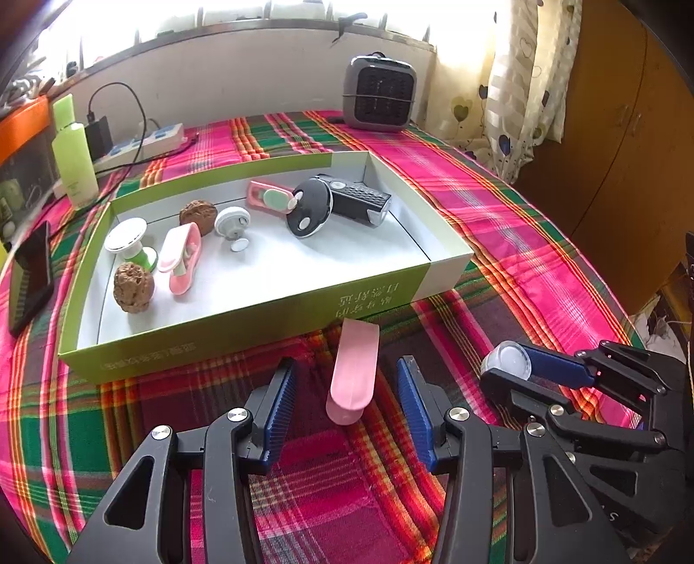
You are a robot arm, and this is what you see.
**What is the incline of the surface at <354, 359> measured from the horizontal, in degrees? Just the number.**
5

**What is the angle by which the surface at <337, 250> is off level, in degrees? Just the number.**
0

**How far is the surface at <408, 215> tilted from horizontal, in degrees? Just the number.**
89

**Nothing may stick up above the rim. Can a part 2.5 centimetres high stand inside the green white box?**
Yes

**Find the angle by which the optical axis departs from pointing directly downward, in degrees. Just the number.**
42

